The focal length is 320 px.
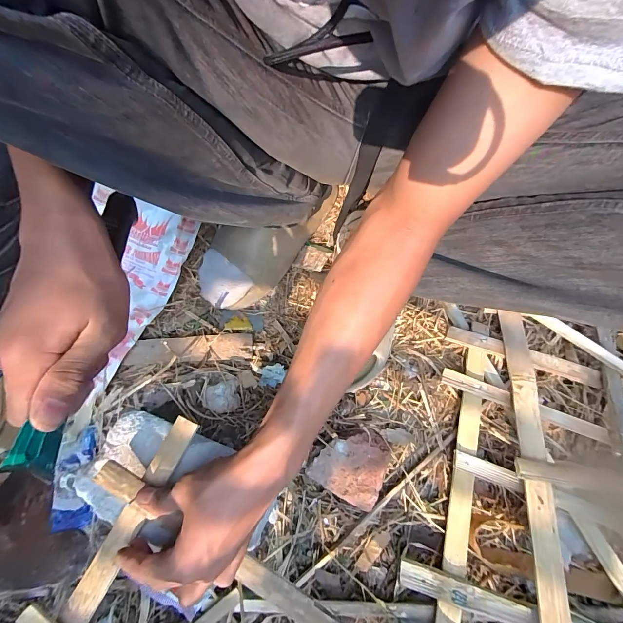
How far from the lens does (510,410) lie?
406mm

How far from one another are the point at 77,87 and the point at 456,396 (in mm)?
463

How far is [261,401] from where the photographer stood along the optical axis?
0.41 meters

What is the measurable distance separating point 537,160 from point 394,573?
1.368ft

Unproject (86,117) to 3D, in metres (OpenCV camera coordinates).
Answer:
(-0.128, -0.110, 0.184)

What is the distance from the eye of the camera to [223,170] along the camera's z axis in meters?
0.30

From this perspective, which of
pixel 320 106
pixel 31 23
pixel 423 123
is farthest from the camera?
pixel 320 106

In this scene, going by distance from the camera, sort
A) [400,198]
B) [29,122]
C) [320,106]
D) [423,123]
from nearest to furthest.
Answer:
[29,122] → [423,123] → [400,198] → [320,106]

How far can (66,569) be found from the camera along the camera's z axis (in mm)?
186

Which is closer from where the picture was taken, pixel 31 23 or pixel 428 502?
pixel 31 23

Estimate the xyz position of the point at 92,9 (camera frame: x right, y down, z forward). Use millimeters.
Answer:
(-105, -145, 156)

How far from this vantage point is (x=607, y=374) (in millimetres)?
394

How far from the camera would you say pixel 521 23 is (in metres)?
0.15

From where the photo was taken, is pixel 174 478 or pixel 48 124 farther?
pixel 174 478

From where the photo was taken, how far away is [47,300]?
7.81 inches

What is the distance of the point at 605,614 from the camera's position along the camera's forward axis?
33.5 cm

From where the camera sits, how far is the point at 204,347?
1.427 ft

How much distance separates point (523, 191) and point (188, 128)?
26.5 centimetres

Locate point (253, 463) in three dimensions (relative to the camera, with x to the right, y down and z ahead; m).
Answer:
(-0.046, 0.119, 0.255)

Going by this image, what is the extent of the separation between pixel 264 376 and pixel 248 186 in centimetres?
22.9

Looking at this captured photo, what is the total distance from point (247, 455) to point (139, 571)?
0.414ft

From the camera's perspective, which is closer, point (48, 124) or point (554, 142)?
point (48, 124)

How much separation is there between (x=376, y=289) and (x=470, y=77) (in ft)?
0.48
